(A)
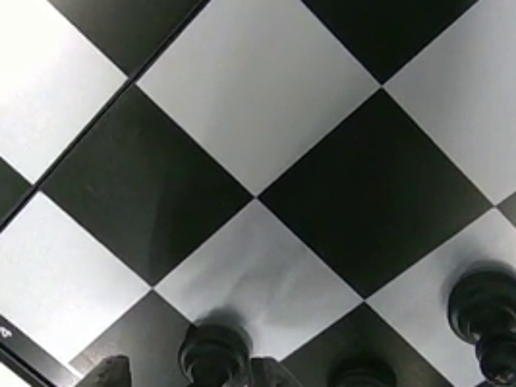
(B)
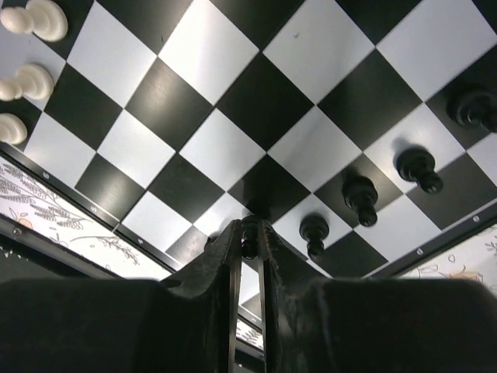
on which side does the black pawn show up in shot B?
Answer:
Right
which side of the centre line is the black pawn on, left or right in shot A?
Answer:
Right
